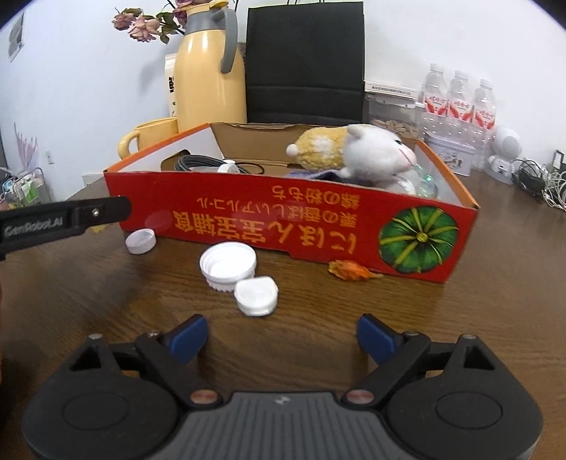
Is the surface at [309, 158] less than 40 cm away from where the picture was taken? Yes.
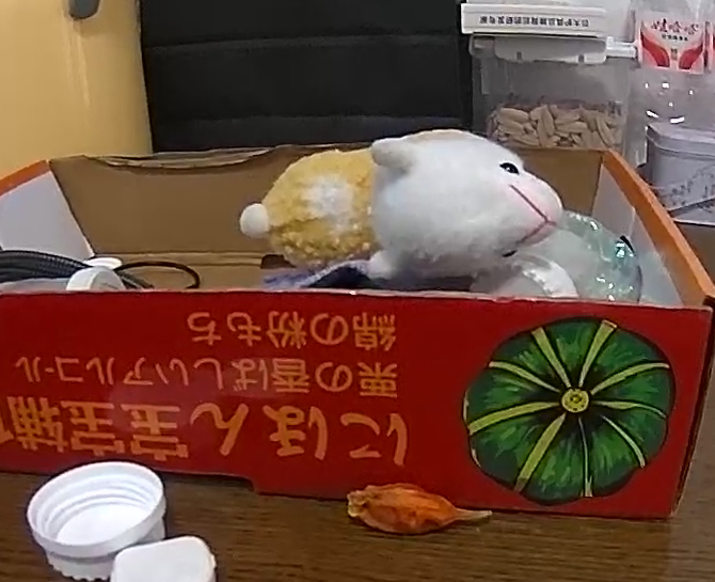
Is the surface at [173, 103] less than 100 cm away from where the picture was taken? Yes.
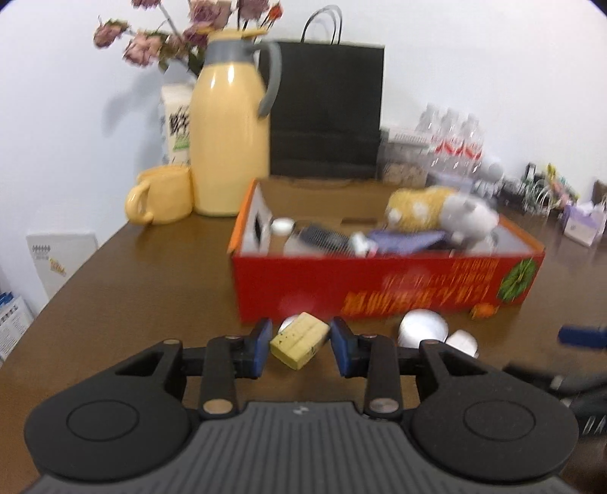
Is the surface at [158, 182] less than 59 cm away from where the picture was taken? Yes.
